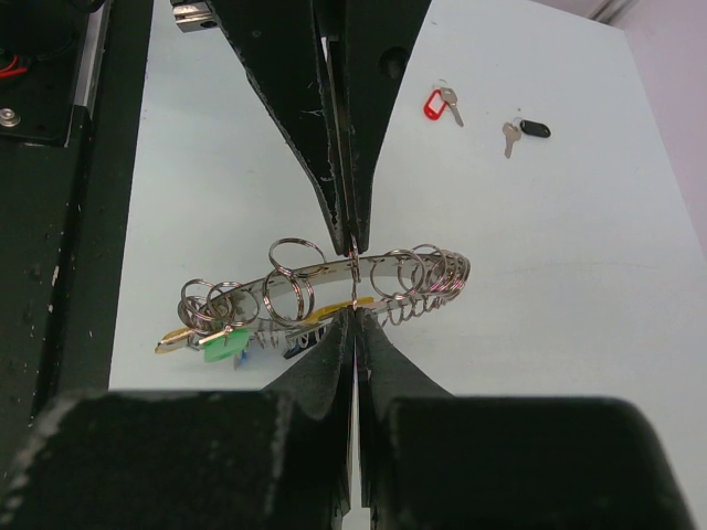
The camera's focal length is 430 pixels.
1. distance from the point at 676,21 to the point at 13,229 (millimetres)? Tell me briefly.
Going straight from the point at 676,21 to the point at 13,229 covers 864 millimetres.
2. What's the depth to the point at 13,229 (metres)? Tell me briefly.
The distance from the camera to the point at 13,229 is 0.309 metres.
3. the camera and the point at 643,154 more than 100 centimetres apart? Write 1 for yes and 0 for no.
0
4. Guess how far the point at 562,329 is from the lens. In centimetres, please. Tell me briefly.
The range from the camera to the point at 562,329 is 46.0 centimetres.
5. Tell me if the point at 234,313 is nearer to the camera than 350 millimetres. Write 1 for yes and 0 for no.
1
